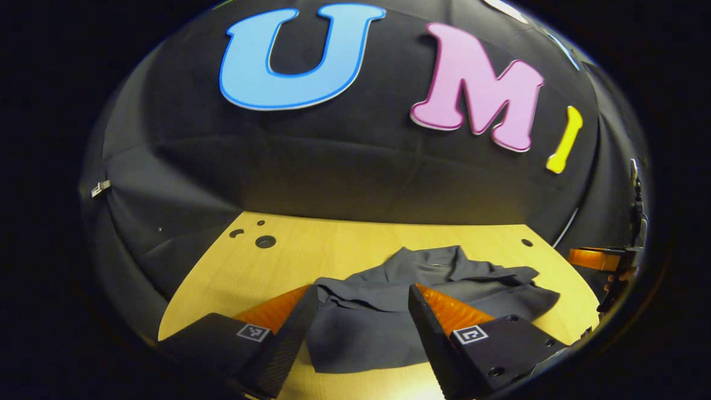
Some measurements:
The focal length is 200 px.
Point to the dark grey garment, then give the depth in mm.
(401, 295), 305 millimeters
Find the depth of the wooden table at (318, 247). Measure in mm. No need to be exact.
426
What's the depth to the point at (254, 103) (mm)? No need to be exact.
292
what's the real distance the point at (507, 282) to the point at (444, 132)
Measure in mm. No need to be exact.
405
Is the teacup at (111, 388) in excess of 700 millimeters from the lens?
Teacup not found.
